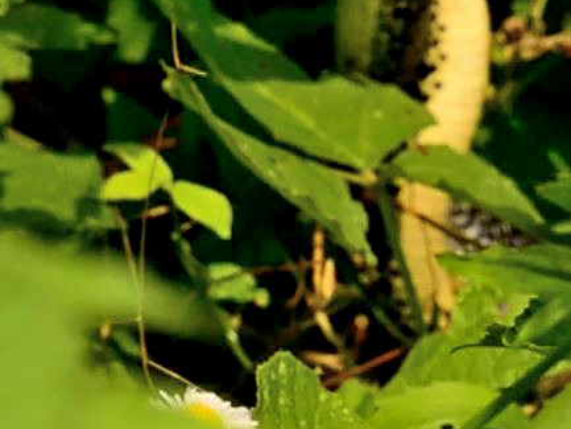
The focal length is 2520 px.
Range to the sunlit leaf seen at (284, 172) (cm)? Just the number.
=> 55.4
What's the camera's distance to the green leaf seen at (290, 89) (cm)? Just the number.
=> 58.4
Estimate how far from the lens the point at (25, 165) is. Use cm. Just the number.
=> 58.1
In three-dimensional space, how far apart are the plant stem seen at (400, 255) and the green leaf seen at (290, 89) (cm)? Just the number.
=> 5.1
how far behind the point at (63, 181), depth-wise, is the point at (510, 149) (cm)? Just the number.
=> 10.1
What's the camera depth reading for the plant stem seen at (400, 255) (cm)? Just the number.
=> 60.3
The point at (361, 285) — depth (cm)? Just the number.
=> 64.6
